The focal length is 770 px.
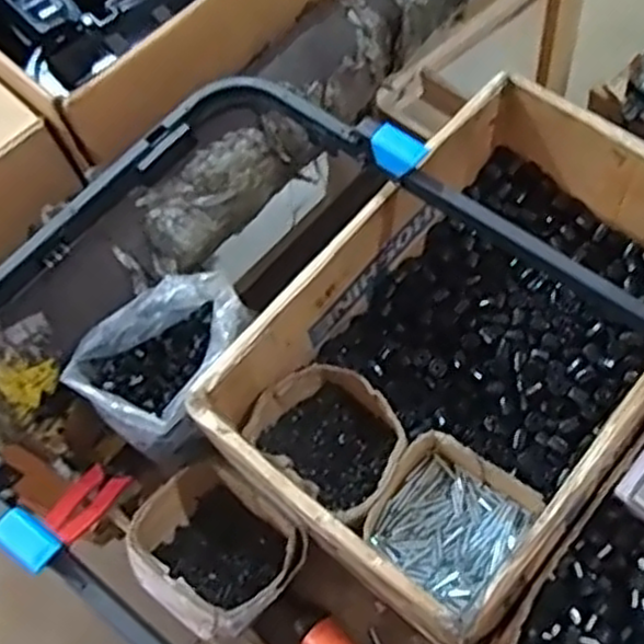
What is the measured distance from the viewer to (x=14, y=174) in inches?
34.25

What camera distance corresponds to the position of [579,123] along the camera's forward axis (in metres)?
0.846

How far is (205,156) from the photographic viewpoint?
85.8 centimetres

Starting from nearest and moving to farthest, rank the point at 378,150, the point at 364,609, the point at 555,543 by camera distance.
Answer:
the point at 555,543
the point at 378,150
the point at 364,609

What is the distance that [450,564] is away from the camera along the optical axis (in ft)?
2.534

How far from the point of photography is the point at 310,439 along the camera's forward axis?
2.854 feet

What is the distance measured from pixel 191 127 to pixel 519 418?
480mm

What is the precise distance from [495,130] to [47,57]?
22.14 inches

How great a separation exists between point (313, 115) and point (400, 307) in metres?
0.241

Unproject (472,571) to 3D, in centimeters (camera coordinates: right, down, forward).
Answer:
(15.6, 25.5, 76.6)

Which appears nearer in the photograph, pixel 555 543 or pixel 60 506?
pixel 555 543

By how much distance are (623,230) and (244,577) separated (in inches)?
23.50

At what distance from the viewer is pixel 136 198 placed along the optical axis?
856mm

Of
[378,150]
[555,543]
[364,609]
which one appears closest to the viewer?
[555,543]

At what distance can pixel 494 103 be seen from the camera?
876 mm

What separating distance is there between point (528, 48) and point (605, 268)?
2.104 feet

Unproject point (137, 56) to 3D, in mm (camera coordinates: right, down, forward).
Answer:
(-186, -276, 854)

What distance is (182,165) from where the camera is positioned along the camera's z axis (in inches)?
34.00

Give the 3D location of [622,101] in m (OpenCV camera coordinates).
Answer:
(0.723, -0.527, 1.780)

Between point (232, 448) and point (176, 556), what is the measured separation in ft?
0.682

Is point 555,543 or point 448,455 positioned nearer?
point 555,543

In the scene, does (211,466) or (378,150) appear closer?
(378,150)

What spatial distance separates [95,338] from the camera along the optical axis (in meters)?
0.831
